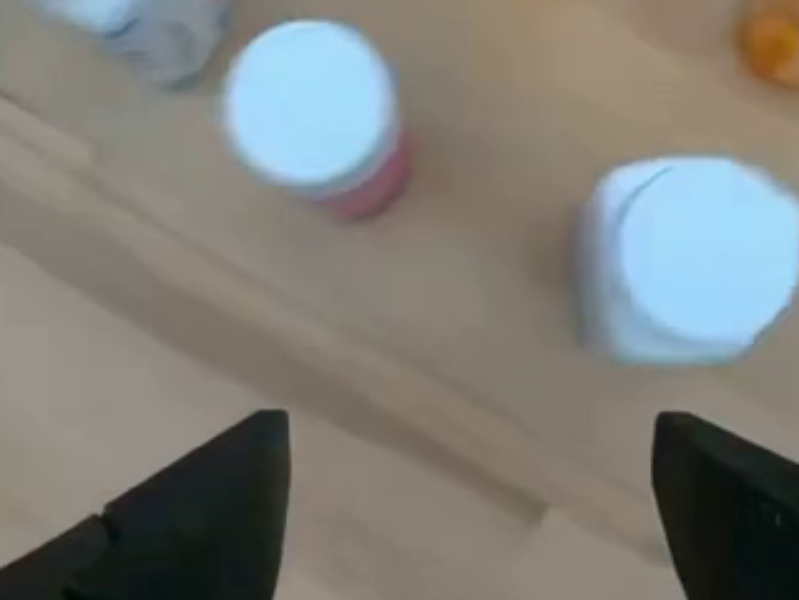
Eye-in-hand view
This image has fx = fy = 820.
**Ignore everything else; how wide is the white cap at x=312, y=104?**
0.038 m

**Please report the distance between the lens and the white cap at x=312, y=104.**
0.184 m

